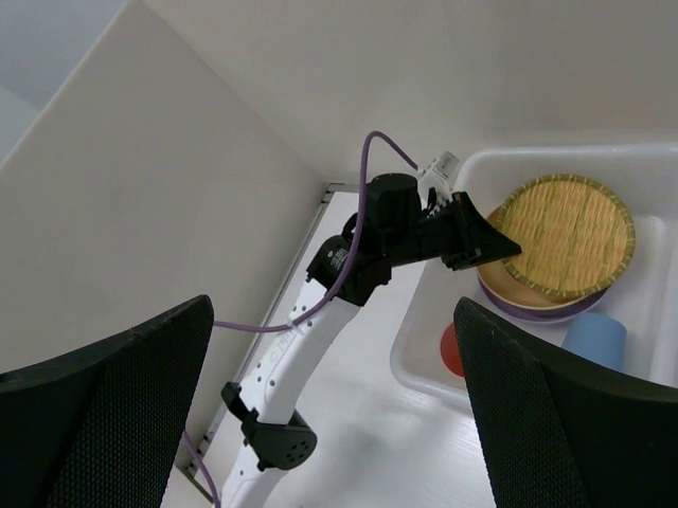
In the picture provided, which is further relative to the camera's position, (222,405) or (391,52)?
(222,405)

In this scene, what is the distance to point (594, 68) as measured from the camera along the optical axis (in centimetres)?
46.9

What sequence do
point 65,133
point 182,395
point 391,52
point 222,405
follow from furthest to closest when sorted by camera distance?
point 222,405, point 65,133, point 391,52, point 182,395

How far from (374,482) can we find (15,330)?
601 mm

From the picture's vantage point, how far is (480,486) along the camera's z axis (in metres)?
0.558

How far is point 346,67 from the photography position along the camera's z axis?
0.645 metres

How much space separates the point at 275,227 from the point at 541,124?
60.7cm

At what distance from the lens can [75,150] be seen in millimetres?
662

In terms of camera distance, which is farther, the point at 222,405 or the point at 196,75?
the point at 222,405

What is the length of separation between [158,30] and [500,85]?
1.943 ft

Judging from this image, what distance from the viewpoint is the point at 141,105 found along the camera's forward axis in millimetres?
724

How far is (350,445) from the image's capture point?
0.688 m

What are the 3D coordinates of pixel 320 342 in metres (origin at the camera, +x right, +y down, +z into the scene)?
(-0.034, 0.111, 0.503)

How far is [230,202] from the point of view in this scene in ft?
2.896

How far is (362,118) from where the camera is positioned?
748 mm

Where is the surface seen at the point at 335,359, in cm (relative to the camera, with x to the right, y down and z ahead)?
(-2.5, 20.5, 78.6)

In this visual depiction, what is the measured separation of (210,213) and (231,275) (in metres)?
0.146
